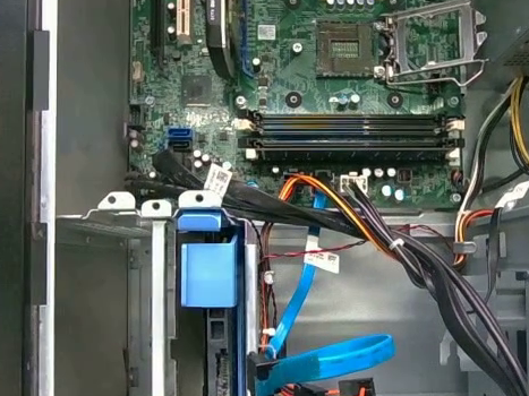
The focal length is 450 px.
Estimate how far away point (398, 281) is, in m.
0.344
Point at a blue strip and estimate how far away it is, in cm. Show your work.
Pixel: (356, 355)
Endpoints: (318, 350), (327, 378)
Size in pixels = √((327 - 318)² + (378 - 350)²) = 29 px
Actual size ≈ 1.0 cm
Distance = focal length · actual size / size in pixels = 450 · 1.0 / 29 = 15.5 cm
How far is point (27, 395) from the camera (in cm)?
16.8
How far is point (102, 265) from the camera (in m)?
0.284
